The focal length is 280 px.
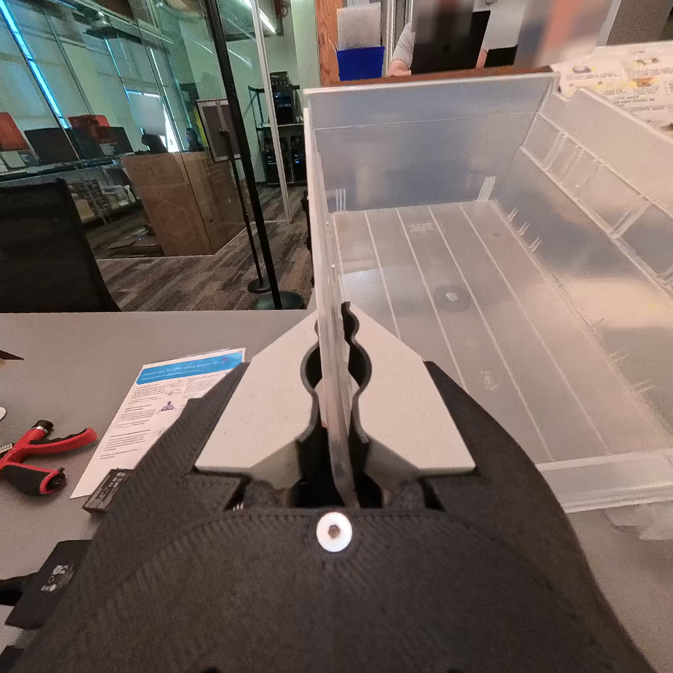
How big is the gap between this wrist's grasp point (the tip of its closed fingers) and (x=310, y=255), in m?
2.866

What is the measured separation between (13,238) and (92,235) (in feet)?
13.445

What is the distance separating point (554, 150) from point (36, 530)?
69.9 cm

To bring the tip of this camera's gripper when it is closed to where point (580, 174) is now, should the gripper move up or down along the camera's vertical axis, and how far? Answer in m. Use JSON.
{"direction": "up", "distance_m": 0.106}

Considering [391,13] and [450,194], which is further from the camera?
[391,13]

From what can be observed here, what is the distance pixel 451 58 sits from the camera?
1314 millimetres

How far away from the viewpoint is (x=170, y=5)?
12.348 ft

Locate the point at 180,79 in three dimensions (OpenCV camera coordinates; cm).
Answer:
(-237.2, -392.0, 429.9)

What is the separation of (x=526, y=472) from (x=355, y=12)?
1.728 m

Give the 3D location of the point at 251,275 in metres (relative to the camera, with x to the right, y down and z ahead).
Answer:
(-0.786, -0.566, 2.612)

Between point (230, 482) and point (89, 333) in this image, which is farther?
point (89, 333)

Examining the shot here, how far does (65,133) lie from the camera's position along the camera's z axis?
13.294 ft

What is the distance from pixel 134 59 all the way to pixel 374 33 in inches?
235.81

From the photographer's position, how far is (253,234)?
3725mm

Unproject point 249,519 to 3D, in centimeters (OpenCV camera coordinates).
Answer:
(-1.6, 3.3, 5.1)

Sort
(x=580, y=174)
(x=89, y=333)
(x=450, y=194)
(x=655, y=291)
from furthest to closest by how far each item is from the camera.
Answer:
(x=89, y=333) → (x=450, y=194) → (x=580, y=174) → (x=655, y=291)

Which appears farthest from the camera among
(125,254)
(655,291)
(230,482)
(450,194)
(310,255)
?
(125,254)

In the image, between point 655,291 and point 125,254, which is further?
point 125,254

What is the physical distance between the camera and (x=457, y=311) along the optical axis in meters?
0.231

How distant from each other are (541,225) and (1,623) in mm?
650

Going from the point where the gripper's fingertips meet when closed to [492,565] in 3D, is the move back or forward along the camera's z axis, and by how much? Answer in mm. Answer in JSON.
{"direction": "back", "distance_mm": 106}

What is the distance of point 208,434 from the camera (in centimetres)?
7.1

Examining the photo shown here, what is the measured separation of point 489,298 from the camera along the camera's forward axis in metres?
0.236

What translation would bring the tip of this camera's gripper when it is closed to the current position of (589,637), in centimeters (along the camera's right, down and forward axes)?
(3.5, 5.8, -11.2)

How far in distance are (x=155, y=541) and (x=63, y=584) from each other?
1.339 feet

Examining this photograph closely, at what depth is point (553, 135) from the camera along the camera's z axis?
0.232 m

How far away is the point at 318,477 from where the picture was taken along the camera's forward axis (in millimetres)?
325
